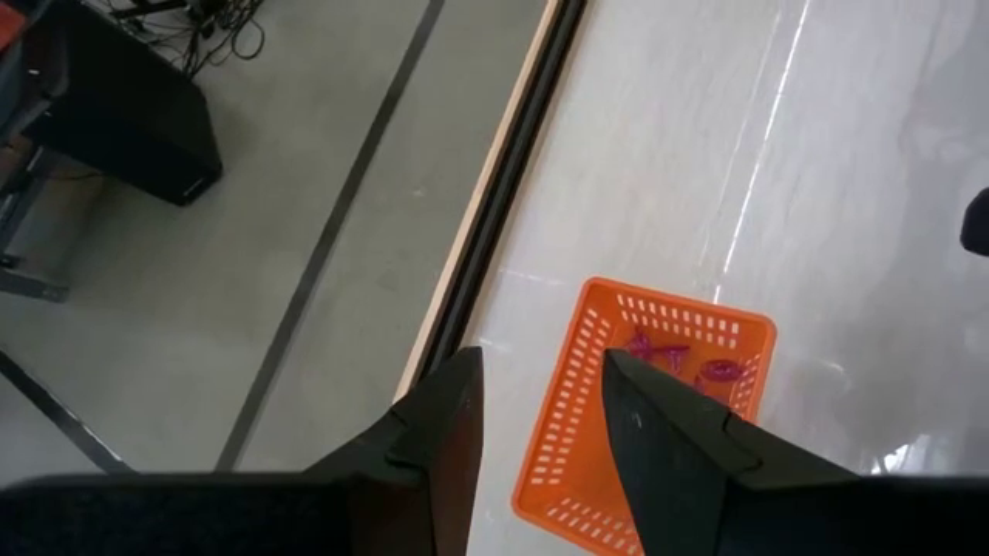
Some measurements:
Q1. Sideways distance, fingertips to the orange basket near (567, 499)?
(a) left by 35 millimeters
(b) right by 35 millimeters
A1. b

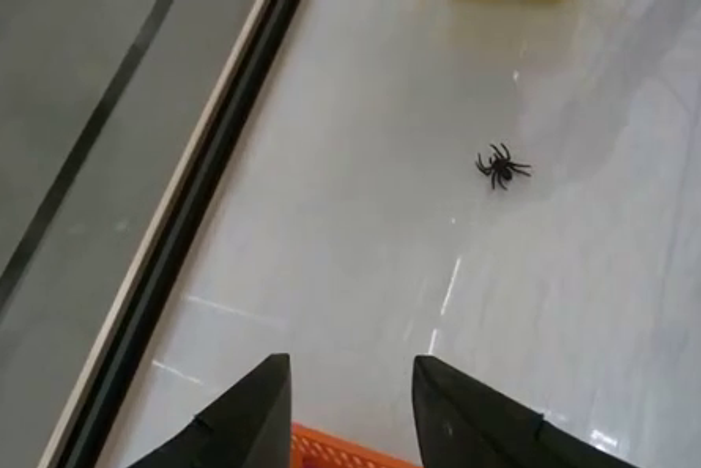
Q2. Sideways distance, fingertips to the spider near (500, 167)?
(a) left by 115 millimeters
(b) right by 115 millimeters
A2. b

